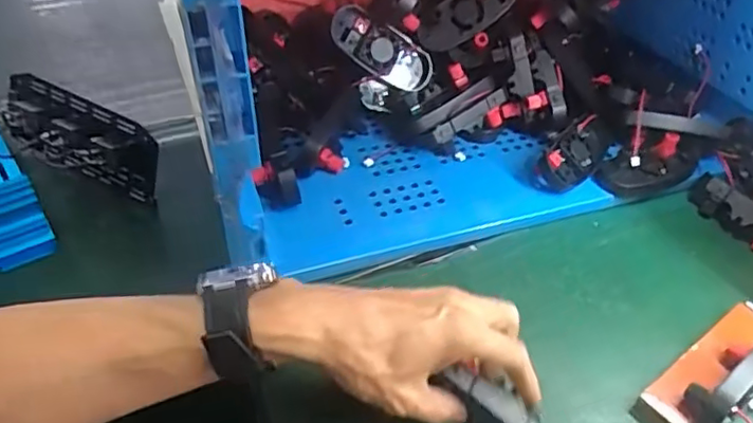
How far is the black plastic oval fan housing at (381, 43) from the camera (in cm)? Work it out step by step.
Edge pixels: (333, 16), (429, 83)
Physical size ~ 12.5 cm
Size in pixels = sqrt((429 - 333)**2 + (83 - 16)**2) = 117 px
Focal length ~ 630 px
Distance = focal length * physical size / size in pixels = 630 * 12.5 / 117 = 67.3 cm
